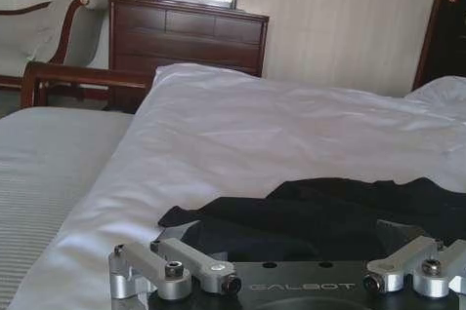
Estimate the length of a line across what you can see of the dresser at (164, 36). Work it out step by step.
True size ~ 113.2 cm
Endpoints: (110, 32), (264, 44)
Size in the image = sqrt((264 - 110)**2 + (44 - 32)**2) = 154 px
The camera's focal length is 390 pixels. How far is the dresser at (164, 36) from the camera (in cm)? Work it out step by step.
Depth = focal length * true size / size in the image = 390 * 113.2 / 154 = 286.7 cm
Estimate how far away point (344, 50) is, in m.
3.562
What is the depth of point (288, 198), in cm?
49.8
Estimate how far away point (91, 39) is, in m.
2.910
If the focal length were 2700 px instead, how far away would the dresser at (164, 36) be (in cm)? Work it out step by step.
Depth = focal length * true size / size in the image = 2700 * 113.2 / 154 = 1984.7 cm
